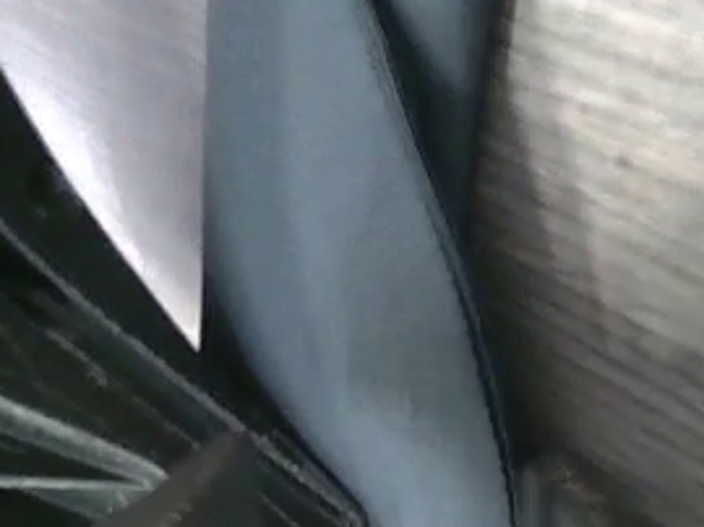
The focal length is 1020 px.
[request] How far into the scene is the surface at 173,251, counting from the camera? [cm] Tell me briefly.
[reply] Maybe 23.0 centimeters.
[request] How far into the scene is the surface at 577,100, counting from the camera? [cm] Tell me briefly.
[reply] Maybe 12.2 centimeters.
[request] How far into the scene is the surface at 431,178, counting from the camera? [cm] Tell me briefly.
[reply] Maybe 13.7 centimeters.
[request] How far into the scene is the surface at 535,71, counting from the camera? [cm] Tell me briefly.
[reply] Maybe 12.6 centimeters.
